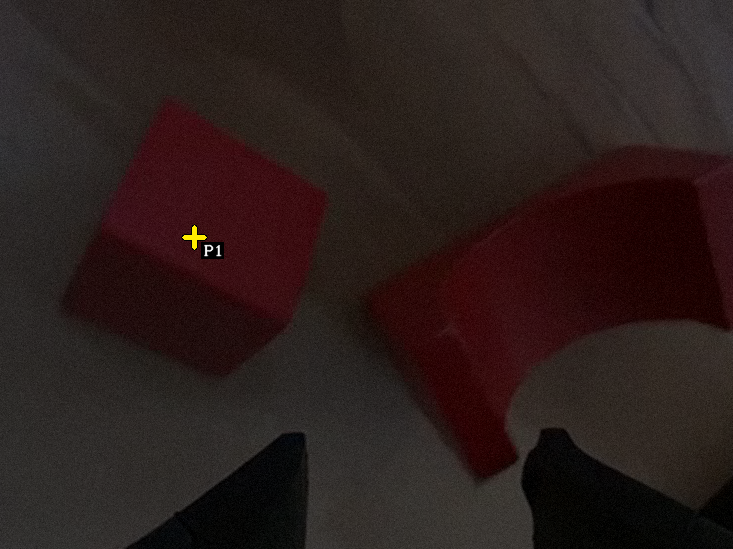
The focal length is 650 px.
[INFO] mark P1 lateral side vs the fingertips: left
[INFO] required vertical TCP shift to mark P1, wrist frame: 38 millimeters up
